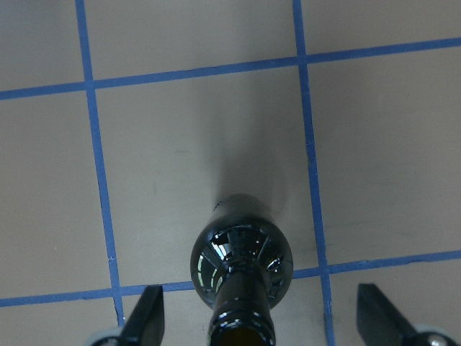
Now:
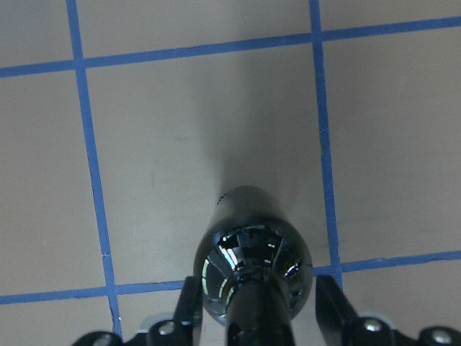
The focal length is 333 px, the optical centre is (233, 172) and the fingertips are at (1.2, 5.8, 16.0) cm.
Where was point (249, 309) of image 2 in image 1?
[234, 293]
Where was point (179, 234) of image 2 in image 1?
[179, 239]
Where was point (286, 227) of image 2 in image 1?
[270, 227]
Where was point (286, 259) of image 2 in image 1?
[269, 253]
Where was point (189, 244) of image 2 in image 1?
[188, 247]
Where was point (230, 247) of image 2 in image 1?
[221, 243]
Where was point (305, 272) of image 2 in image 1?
[286, 266]
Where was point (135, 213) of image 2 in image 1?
[138, 219]
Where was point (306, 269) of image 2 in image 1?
[287, 264]
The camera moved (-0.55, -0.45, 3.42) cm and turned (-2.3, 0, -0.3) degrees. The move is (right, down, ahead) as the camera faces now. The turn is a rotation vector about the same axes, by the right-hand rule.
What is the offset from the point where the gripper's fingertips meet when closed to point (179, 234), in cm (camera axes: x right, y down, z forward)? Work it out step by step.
Match in image 1: (179, 239)
Lens distortion: small
With the camera's turn undone = (179, 239) rotated by (2.3, 0, 0.3) degrees = (179, 225)
Parallax in y = 225 - 234 = -9 px, too small to triangulate
Estimated depth: about 35.3 cm
Right of the camera = (x - centre x) * depth / focal length = (179 - 233) * 35.3 / 333 = -5.7 cm
Down from the camera = (y - centre y) * depth / focal length = (234 - 172) * 35.3 / 333 = 6.6 cm
Offset = (right, down, depth) - fingertips = (-5.7, 6.6, 35.3) - (1.2, 5.8, 16.0) = (-6.9, 0.8, 19.3) cm
Between the fingers? no
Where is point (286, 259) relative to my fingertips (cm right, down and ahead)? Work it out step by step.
Match in image 1: (269, 253)
Lens distortion: small
With the camera's turn undone = (269, 253) rotated by (2.3, 0, 0.3) degrees = (268, 239)
Parallax in y = 239 - 259 = -20 px
Pixels from centre = 239 - 172 = 67 px
Depth = (focal length * move down - pixels from centre * move ahead) / parallax = (333 * (-0.45) - 67 * 3.42) / (-20) = (-149.85 - 229.14) / (-20) = -378.99 / (-20) = 18.9 cm
Right of the camera = (x - centre x) * depth / focal length = (286 - 233) * 18.9 / 333 = 3.0 cm
Down from the camera = (y - centre y) * depth / focal length = (259 - 172) * 18.9 / 333 = 4.9 cm
Offset = (right, down, depth) - fingertips = (3.0, 4.9, 18.9) - (1.2, 5.8, 16.0) = (1.8, -0.9, 2.9) cm
Between the fingers? no
